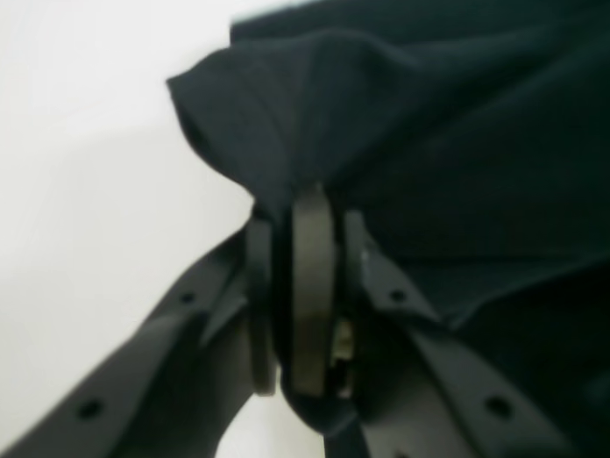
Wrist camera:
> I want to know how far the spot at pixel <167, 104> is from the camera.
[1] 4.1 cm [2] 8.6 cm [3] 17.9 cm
[3]
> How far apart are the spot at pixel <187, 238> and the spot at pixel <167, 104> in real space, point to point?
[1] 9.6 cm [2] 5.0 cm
[2]
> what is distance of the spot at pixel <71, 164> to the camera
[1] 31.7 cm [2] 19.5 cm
[2]
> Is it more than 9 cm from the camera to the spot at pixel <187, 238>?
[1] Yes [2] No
[1]
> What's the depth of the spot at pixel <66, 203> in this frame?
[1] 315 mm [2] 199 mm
[2]
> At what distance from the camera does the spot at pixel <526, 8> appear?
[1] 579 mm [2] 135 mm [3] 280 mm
[2]
